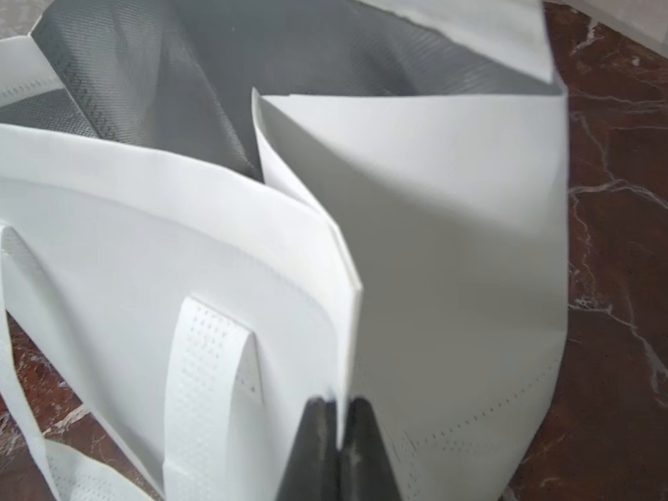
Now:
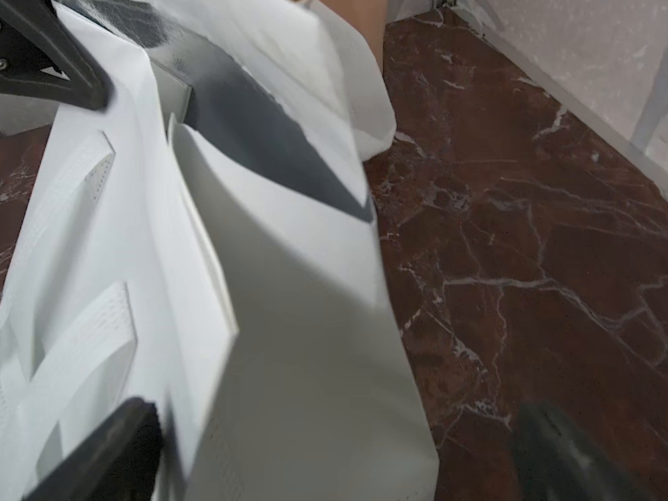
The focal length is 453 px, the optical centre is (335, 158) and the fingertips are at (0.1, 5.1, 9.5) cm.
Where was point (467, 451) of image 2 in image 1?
[579, 343]
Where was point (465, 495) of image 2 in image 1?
[586, 380]
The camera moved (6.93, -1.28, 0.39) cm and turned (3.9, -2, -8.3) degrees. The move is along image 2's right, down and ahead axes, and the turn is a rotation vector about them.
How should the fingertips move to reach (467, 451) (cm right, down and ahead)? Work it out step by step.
In image 1: (579, 343)
Lens distortion: small
Corrected for the turn = (579, 343) rotated by (-3.9, 2, 8.3) degrees = (575, 421)
Parallax in x = 575 − 467 = 108 px
Pixels from centre = 575 − 335 = 240 px
Depth = (focal length × move right − pixels from centre × move ahead) ÷ parallax = (453 × 6.93 − 240 × 0.39) ÷ 108 = (3139.29 − 93.6) ÷ 108 = 3045.69 ÷ 108 = 28.2 cm
Right of the camera ≈ 8.3 cm
Down from the camera ≈ 17.0 cm
From the fingertips = (right, down, depth) − fingertips = (8.3, 17.0, 28.2) − (0.1, 5.1, 9.5) = (8.2, 11.9, 18.7) cm
Is that point where the fingertips would close? no
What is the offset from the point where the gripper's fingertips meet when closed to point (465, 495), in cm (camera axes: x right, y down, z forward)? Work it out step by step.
In image 1: (586, 380)
Lens distortion: small
Corrected for the turn = (586, 380) rotated by (-3.9, 2, 8.3) degrees = (578, 462)
Parallax in x = 578 − 465 = 113 px
Pixels from centre = 578 − 335 = 243 px
Depth = (focal length × move right − pixels from centre × move ahead) ÷ parallax = (453 × 6.93 − 243 × 0.39) ÷ 113 = (3139.29 − 94.77) ÷ 113 = 3044.52 ÷ 113 = 26.9 cm
Right of the camera ≈ 7.8 cm
Down from the camera ≈ 18.7 cm
From the fingertips = (right, down, depth) − fingertips = (7.8, 18.7, 26.9) − (0.1, 5.1, 9.5) = (7.7, 13.6, 17.4) cm
Is that point where the fingertips would close? no
